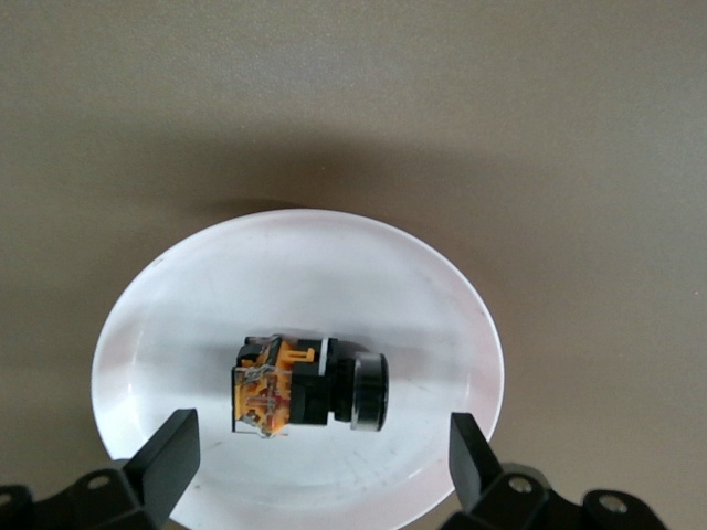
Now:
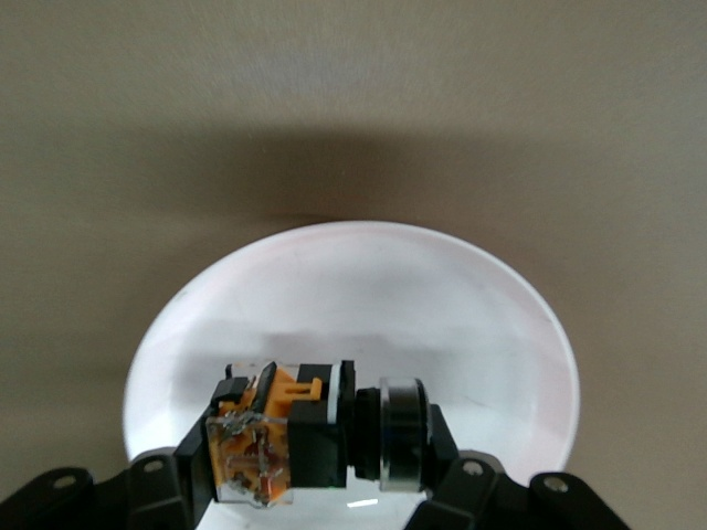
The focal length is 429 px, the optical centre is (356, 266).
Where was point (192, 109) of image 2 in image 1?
[191, 95]
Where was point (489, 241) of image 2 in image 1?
[441, 242]
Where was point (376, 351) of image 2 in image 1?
[332, 331]
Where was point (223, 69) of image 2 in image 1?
[223, 63]
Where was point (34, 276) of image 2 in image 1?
[19, 230]
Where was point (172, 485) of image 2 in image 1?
on the gripper
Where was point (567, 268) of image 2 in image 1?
[504, 273]
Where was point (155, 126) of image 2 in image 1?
[154, 105]
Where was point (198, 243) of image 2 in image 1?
[181, 216]
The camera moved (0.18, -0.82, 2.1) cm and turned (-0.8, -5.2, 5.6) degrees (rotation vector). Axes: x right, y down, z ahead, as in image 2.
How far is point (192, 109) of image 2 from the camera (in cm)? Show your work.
In image 1: (191, 95)
Lens distortion: small
Without the rotation = (191, 95) rotated by (0.8, 5.2, -5.6) degrees = (218, 108)
Shift in x = 218 - 192 = 26 px
Pixels from centre = 218 - 356 = -138 px
Depth = (focal length * move right - pixels from centre * move ahead) / shift = (429 * 0.18 - (-138) * 2.1) / 26 = (77.22 - (-289.8)) / 26 = 367.02 / 26 = 14.1 cm
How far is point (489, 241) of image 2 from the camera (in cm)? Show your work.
In image 1: (441, 242)
Lens distortion: small
Without the rotation = (441, 242) rotated by (0.8, 5.2, -5.6) degrees = (479, 225)
Shift in y = 225 - 241 = -16 px
Pixels from centre = 225 - 266 = -41 px
Depth = (focal length * move down - pixels from centre * move ahead) / shift = (429 * (-0.82) - (-41) * 2.1) / (-16) = (-351.78 - (-86.1)) / (-16) = -265.68 / (-16) = 16.6 cm
